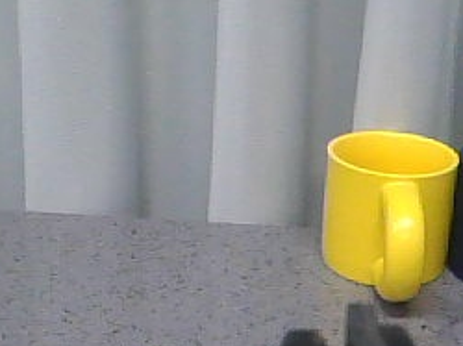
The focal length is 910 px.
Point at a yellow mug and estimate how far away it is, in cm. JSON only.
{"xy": [389, 180], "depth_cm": 57.2}
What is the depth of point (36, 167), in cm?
66.7
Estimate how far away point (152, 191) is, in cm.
70.4
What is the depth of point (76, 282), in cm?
58.2
